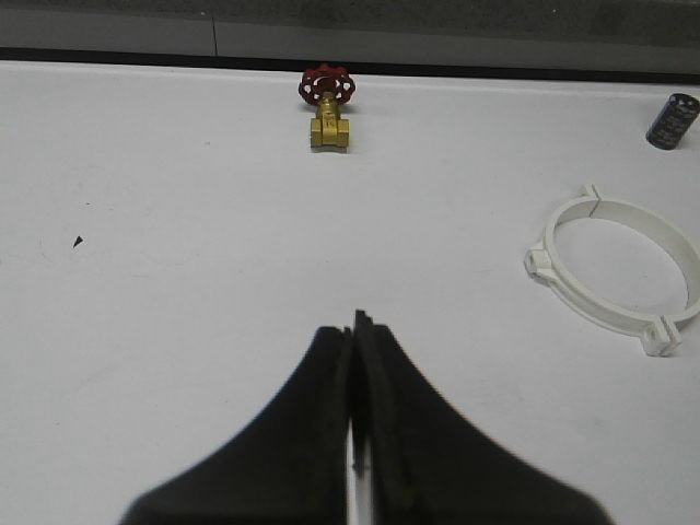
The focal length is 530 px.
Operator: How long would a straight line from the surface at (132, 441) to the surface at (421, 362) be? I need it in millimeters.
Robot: 180 mm
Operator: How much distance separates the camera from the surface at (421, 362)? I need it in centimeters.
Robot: 35 cm
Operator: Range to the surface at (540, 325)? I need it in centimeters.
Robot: 38 cm
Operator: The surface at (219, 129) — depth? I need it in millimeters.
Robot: 489 mm
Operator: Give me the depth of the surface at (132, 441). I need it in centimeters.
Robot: 30 cm
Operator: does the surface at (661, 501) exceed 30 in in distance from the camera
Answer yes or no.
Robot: No
